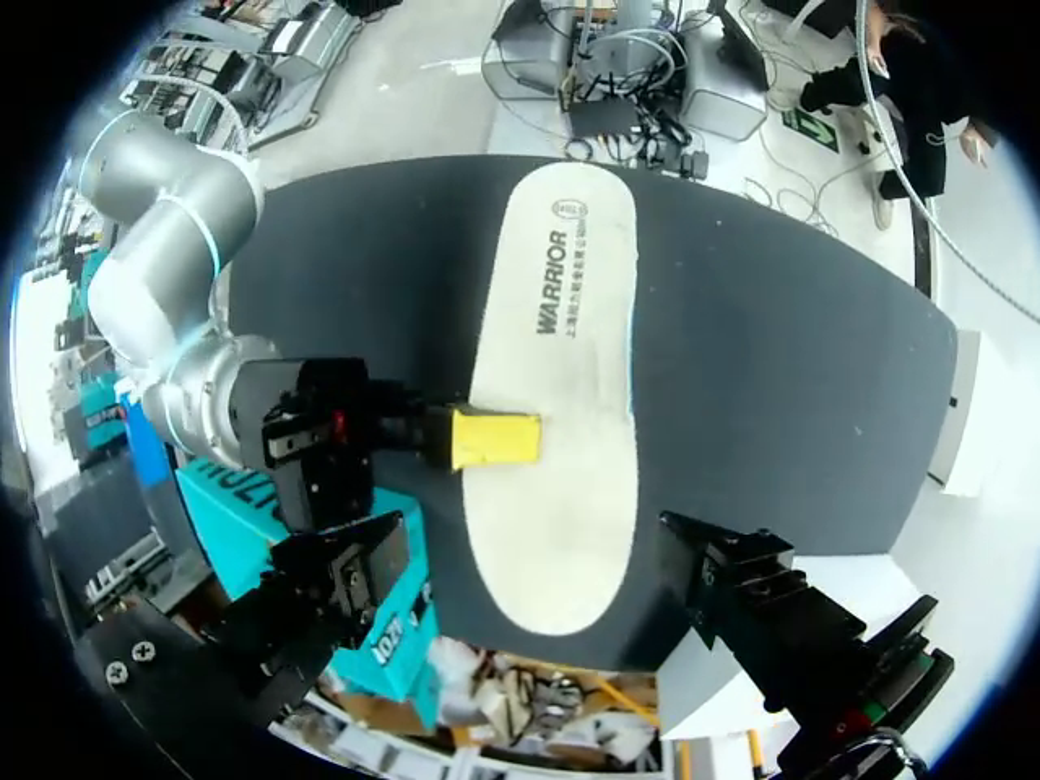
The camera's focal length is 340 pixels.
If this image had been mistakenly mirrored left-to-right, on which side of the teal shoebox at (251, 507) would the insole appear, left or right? left
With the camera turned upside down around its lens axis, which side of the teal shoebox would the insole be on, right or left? left
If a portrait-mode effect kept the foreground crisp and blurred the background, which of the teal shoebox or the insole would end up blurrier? the teal shoebox
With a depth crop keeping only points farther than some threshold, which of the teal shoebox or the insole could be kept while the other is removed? the teal shoebox
